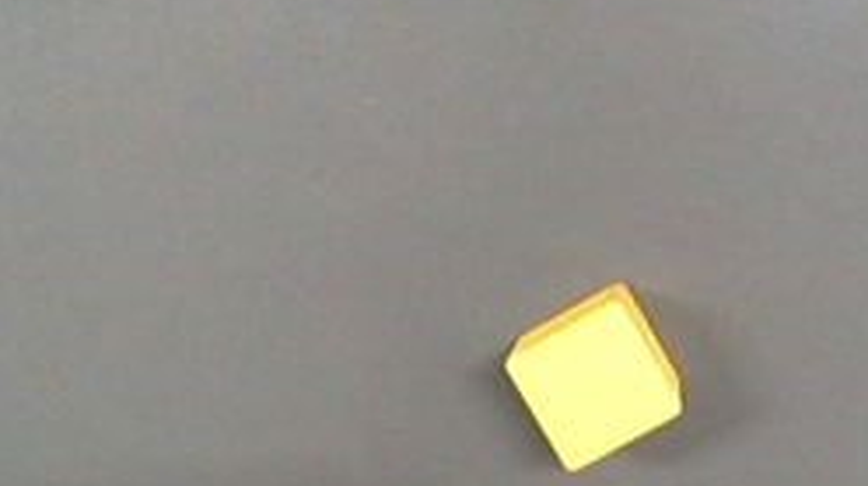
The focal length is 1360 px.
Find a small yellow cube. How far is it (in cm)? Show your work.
Position in the image: (593, 372)
Endpoints: (561, 317), (631, 442)
Size in pixels = sqrt((631 - 561)^2 + (442 - 317)^2) = 143 px
Real size: about 5.5 cm
Distance from the camera = focal length * real size / size in pixels = 1360 * 5.5 / 143 = 52.3 cm
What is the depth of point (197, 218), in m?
0.56
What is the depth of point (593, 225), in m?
0.55
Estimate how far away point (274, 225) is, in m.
0.56
